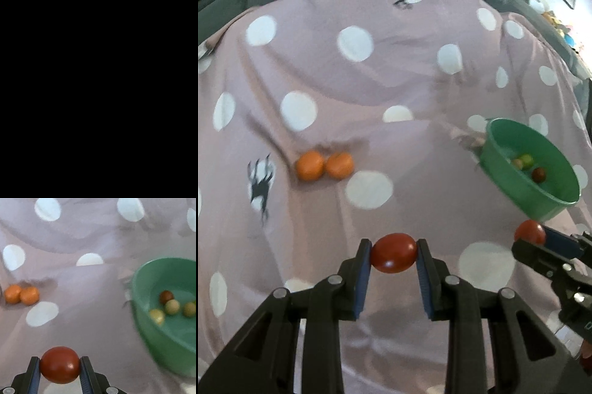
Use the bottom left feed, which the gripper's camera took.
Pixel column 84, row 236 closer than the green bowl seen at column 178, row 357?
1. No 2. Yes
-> 1
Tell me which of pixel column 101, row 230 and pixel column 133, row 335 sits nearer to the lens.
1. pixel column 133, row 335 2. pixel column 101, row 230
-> 1
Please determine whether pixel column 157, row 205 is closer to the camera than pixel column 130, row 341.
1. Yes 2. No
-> 2
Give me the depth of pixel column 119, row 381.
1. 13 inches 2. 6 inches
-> 2
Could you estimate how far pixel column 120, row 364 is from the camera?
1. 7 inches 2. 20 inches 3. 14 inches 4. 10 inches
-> 1
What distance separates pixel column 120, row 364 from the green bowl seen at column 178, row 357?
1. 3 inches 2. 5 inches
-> 1
